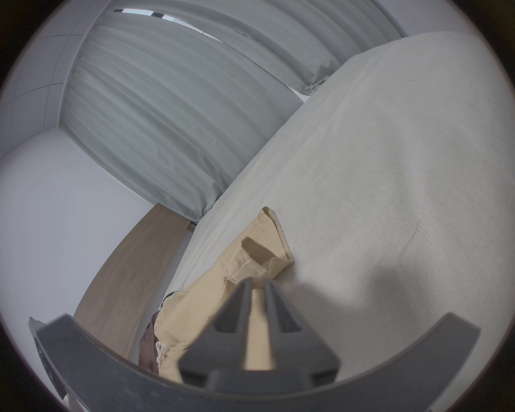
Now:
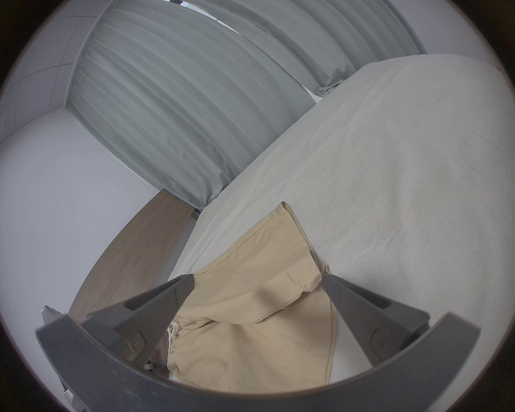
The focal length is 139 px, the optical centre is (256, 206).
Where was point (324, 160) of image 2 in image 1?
[310, 155]
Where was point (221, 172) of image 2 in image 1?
[213, 181]
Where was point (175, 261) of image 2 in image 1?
[171, 277]
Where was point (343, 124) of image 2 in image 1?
[330, 114]
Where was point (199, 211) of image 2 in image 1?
[195, 223]
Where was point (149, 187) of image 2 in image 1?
[144, 202]
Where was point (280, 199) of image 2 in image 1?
[264, 204]
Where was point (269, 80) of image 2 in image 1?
[253, 84]
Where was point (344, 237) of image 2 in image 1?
[335, 249]
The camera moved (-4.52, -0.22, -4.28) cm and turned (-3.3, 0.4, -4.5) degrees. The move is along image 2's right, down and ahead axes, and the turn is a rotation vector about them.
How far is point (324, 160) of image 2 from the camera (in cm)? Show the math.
Match in image 1: (310, 155)
Lens distortion: too large to triangulate
Estimated depth ~ 31.3 cm
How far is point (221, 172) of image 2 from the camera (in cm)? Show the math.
Match in image 1: (213, 181)
Lens distortion: small
Corrected for the turn = (213, 181) rotated by (3.3, -0.4, 4.5) degrees = (214, 169)
Shift in x = 214 - 221 = -7 px, too small to triangulate
Estimated depth ~ 115.0 cm
